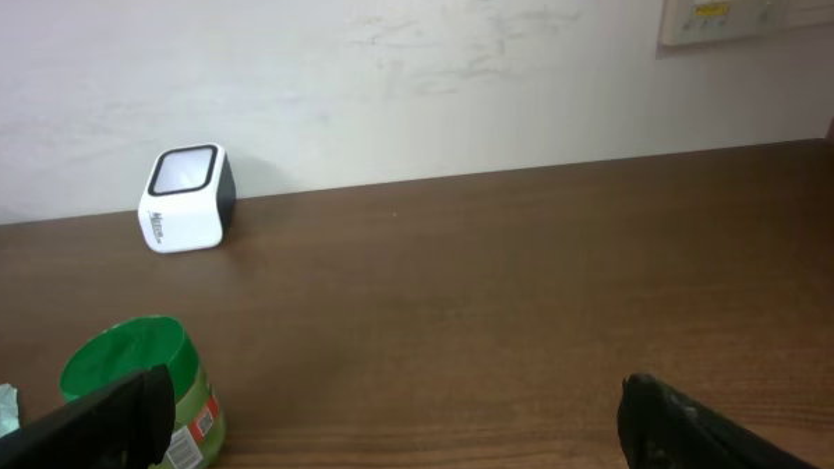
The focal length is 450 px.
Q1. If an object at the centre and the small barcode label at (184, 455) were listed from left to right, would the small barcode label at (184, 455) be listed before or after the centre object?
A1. before

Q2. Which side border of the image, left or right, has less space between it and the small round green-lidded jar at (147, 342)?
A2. left

